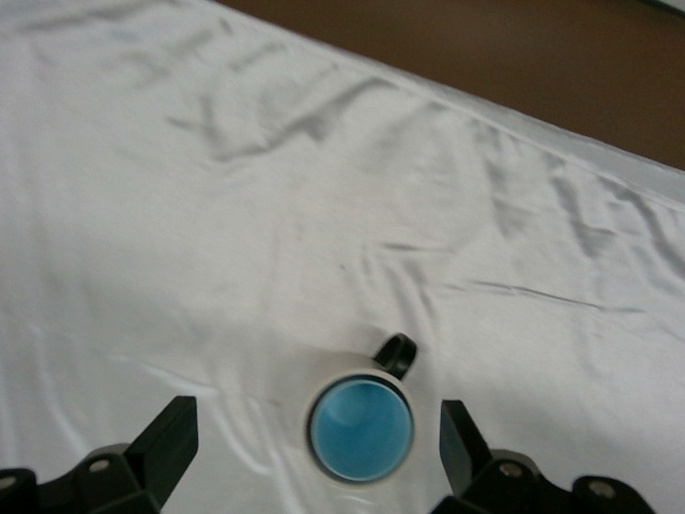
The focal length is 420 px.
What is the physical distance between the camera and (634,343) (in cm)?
43.0

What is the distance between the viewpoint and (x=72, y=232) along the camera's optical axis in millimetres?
384

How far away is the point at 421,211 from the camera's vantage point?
1.357 feet

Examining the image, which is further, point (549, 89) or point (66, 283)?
point (549, 89)

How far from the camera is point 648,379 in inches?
16.95

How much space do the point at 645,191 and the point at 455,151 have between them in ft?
0.692

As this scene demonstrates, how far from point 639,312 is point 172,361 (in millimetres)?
475

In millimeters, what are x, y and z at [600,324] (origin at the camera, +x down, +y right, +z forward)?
(66, 265, 428)

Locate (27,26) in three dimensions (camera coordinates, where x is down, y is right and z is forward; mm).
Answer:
(-218, -296, 384)

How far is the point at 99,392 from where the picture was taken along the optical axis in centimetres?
38.3

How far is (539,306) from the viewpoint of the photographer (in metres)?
0.422

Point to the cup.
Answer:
(361, 433)

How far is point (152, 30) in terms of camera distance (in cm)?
39.4

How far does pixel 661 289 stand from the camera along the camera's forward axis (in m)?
0.434

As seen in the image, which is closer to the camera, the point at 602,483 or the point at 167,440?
the point at 602,483

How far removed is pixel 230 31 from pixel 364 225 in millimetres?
229

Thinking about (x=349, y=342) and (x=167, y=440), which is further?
(x=349, y=342)

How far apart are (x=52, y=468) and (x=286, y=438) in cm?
21.4

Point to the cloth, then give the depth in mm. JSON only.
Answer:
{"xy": [214, 214], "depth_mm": 396}
